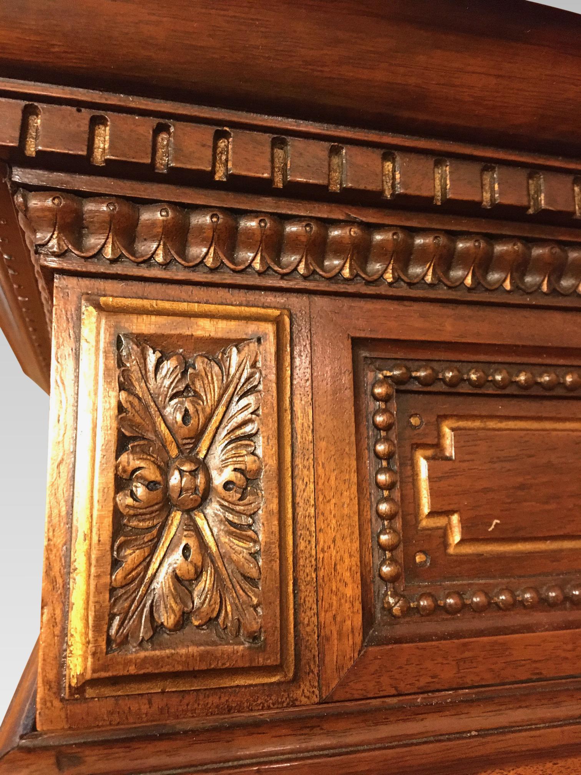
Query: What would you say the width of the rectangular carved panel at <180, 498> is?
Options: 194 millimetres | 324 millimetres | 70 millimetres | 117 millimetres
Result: 70 millimetres
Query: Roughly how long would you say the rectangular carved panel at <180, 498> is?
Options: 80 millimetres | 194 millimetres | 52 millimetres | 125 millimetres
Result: 125 millimetres
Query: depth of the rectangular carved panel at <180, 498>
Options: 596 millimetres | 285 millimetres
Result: 285 millimetres
